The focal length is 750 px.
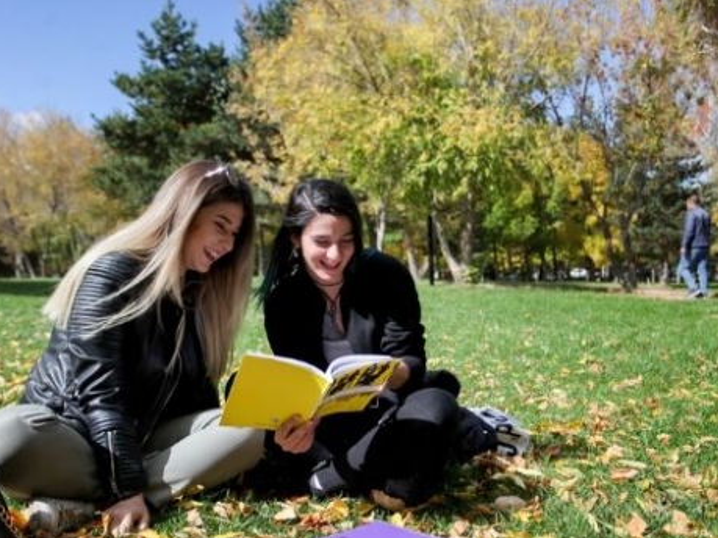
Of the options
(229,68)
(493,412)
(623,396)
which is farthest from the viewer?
(229,68)

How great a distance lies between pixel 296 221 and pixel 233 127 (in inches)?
1072

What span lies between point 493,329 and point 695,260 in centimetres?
750

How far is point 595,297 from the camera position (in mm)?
13949

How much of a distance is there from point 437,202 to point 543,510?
2142 cm

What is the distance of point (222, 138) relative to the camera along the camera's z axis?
94.9 feet

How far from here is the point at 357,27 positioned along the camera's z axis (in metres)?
20.6

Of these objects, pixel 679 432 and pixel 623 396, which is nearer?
pixel 679 432

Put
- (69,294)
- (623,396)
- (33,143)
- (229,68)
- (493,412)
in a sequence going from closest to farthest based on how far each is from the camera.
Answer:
(69,294) < (493,412) < (623,396) < (229,68) < (33,143)

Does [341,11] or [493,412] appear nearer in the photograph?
[493,412]

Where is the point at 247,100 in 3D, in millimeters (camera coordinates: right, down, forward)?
(-4167, -6302, 28098)

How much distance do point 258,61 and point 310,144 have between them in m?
5.21

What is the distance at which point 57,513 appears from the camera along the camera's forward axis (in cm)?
242

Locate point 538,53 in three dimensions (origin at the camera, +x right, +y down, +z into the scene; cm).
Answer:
(468, -560, 1985)

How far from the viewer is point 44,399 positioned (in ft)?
8.34

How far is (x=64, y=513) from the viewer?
2.45 m

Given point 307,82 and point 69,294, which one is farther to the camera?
point 307,82

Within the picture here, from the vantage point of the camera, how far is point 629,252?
21.6m

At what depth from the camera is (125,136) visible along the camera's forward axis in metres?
31.1

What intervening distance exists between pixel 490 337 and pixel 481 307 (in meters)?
4.06

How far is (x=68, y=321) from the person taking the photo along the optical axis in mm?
2504

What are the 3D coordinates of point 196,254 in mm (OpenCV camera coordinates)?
(-587, -54, 2693)

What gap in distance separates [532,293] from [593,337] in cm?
830
